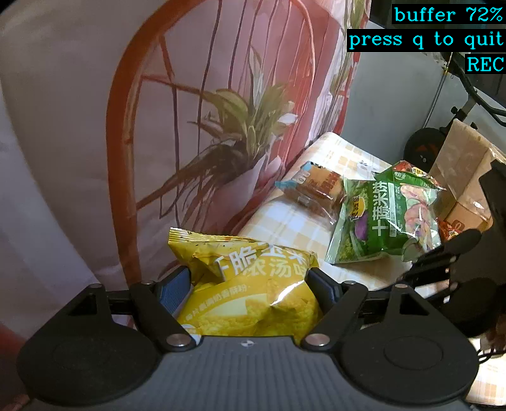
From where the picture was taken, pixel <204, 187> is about 23.7 centimeters away.
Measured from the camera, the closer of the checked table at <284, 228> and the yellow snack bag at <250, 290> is the yellow snack bag.
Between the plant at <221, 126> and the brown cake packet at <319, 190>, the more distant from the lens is the brown cake packet.
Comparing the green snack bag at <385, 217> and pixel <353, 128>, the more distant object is pixel <353, 128>.
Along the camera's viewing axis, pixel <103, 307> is 7.1 centimeters out.
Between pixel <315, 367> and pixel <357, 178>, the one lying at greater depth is pixel <357, 178>.
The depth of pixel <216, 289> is 11.7 centimeters.
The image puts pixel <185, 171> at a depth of 19.7 centimeters.
